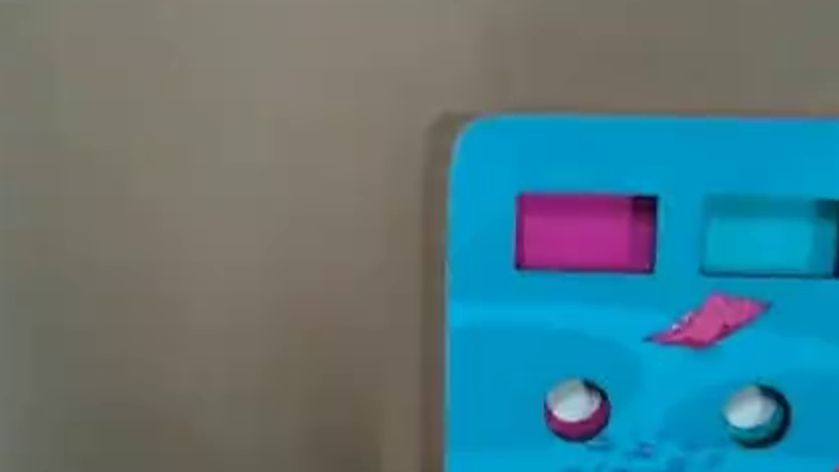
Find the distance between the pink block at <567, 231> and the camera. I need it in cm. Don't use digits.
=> fourteen centimetres
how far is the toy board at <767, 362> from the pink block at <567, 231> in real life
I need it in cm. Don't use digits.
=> four centimetres
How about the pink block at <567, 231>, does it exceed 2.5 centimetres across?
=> no
